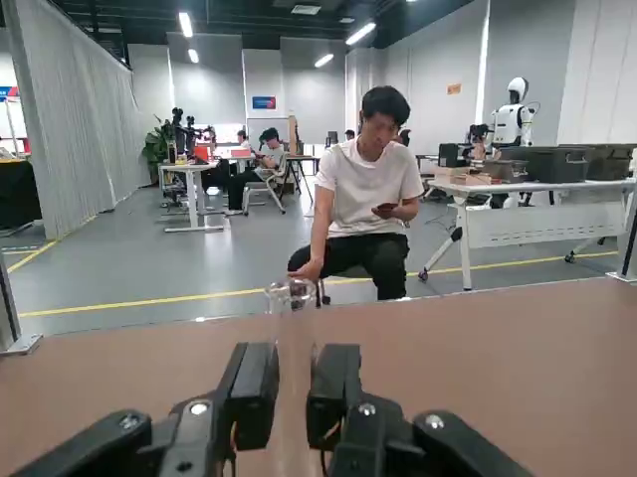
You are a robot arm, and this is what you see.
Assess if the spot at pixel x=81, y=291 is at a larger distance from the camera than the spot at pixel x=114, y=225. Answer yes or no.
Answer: No
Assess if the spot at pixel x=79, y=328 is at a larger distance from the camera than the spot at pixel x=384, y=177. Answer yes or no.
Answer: Yes
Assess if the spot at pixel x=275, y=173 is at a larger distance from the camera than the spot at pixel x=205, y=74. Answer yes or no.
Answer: No
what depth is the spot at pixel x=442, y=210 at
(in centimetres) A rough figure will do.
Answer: 532 cm
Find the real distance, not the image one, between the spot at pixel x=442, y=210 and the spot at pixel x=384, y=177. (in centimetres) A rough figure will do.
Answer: 401 cm
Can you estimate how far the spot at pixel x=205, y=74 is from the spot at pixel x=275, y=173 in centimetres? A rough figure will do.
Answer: 264 cm
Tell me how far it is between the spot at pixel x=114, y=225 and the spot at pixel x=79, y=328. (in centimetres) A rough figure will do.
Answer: 282 cm
